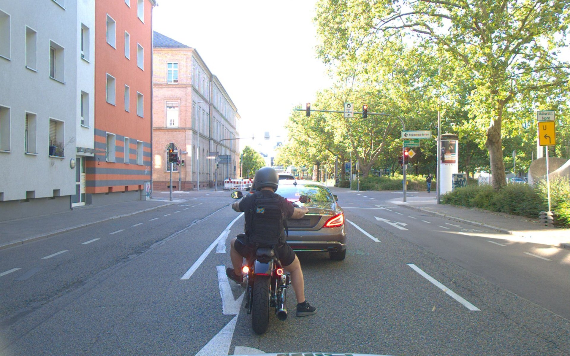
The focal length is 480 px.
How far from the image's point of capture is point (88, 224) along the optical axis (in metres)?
15.3

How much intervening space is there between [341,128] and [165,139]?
21191 mm

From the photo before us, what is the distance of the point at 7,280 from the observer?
24.2ft

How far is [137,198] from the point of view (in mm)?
28792

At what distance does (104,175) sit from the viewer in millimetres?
22846

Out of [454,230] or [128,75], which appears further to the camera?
[128,75]

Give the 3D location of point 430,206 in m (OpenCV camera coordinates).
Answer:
(7.21, 1.55, 24.55)

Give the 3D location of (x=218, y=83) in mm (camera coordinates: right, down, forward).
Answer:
(-9493, -11711, 64253)

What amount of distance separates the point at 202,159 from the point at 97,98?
109ft

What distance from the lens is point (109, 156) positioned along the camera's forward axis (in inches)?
962

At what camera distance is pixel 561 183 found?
17.4m

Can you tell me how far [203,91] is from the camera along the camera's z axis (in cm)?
5540

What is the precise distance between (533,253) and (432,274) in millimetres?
3873

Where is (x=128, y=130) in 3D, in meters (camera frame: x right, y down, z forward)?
(-8.90, -2.37, 26.43)

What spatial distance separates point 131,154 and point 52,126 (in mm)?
8768

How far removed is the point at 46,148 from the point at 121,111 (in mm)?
8397

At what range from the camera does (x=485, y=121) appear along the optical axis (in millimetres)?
21657

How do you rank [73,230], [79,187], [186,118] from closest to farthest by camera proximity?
[73,230]
[79,187]
[186,118]

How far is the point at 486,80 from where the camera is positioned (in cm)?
2094

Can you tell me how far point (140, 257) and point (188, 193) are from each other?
1236 inches

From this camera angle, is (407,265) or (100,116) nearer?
(407,265)

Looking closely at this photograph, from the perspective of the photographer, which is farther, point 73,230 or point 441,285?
point 73,230

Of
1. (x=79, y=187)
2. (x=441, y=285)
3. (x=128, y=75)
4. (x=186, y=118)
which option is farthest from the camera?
(x=186, y=118)
